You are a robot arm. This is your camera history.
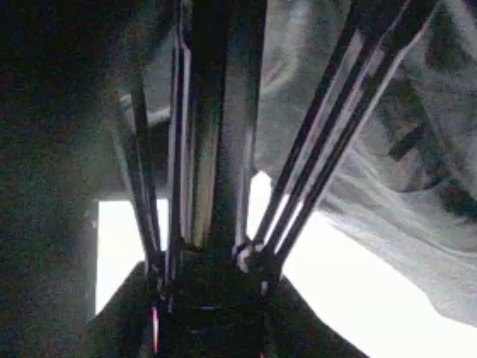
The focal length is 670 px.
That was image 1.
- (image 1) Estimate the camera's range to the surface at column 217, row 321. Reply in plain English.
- Its depth is about 126 mm.
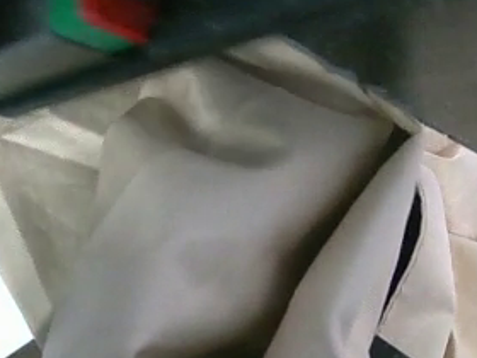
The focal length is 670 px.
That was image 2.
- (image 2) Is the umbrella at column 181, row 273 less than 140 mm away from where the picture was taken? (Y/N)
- Y
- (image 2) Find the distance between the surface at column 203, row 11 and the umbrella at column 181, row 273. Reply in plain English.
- Best guess: 35 mm.
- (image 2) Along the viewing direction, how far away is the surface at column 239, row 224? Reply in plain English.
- I'd estimate 88 mm.
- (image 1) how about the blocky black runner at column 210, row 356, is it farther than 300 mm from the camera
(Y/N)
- N
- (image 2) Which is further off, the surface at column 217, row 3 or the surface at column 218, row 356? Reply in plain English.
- Farther: the surface at column 218, row 356
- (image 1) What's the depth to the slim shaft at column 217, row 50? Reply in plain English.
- Somewhere near 113 mm.
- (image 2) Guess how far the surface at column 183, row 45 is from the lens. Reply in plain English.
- 65 mm or so.
